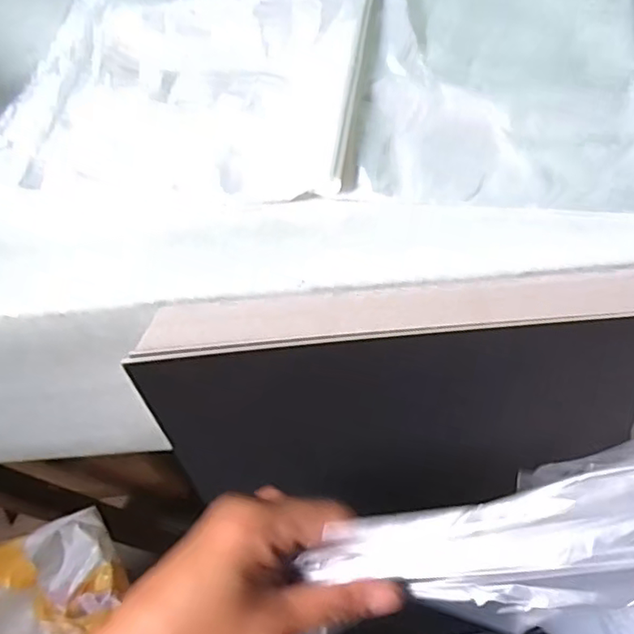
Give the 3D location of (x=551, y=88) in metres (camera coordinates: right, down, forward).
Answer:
(0.149, -0.138, 0.368)

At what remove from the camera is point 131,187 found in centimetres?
38.1

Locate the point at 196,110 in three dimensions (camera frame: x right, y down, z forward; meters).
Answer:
(-0.067, -0.123, 0.418)

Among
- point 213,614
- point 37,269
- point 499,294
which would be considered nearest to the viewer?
point 213,614

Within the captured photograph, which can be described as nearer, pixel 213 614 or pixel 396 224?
pixel 213 614

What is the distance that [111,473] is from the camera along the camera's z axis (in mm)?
945

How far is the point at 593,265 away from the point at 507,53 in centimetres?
17.5

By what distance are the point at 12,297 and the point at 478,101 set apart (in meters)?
0.29

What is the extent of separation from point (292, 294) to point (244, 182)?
0.09 metres

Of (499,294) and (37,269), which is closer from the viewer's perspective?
(499,294)

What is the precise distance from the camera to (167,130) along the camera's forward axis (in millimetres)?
408

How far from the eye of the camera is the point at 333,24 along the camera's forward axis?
0.44 meters

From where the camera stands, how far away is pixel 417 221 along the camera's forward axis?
1.081ft

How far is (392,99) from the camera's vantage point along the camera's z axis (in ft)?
1.27

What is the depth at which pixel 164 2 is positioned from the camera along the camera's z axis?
19.73 inches

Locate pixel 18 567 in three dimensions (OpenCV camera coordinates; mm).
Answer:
(-352, 313, 765)

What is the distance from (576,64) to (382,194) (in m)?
0.16

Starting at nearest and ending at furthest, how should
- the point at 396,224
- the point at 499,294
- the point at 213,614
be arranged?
the point at 213,614
the point at 499,294
the point at 396,224

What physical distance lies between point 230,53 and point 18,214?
17.5 cm

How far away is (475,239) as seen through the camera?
31.7 centimetres

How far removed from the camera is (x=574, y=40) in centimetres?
39.2

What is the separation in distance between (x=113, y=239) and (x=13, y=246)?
0.188ft
